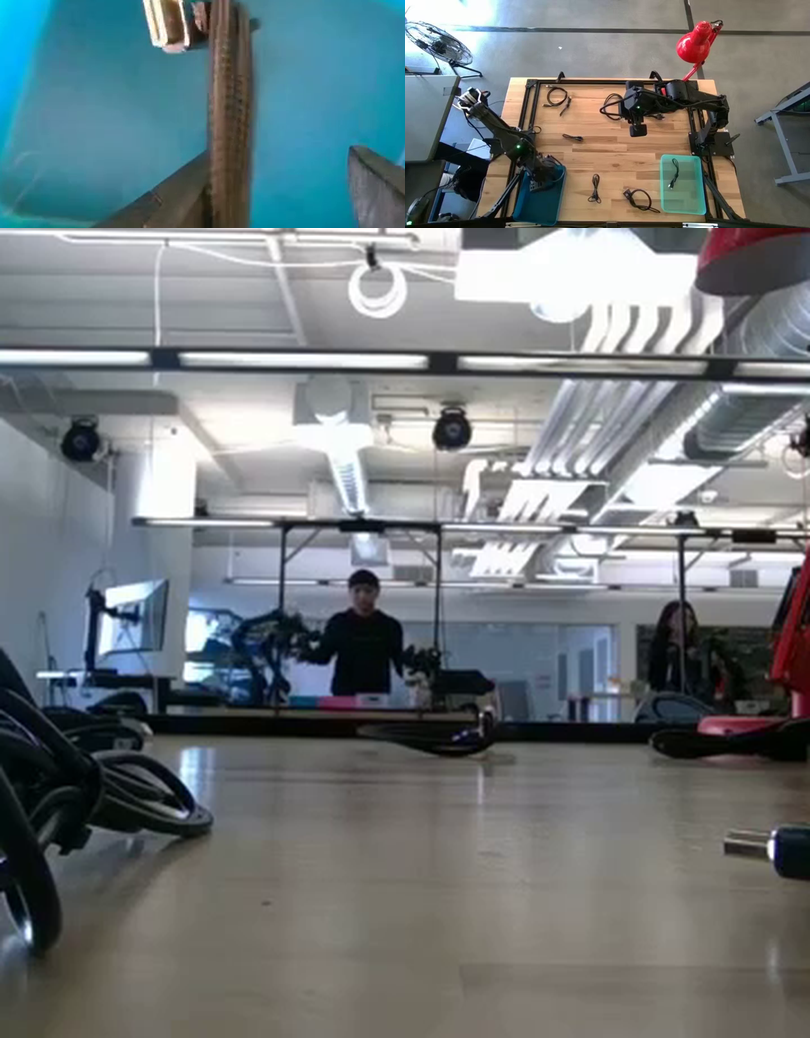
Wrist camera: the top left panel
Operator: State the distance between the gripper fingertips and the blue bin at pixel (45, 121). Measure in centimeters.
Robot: Roughly 12.0 cm.
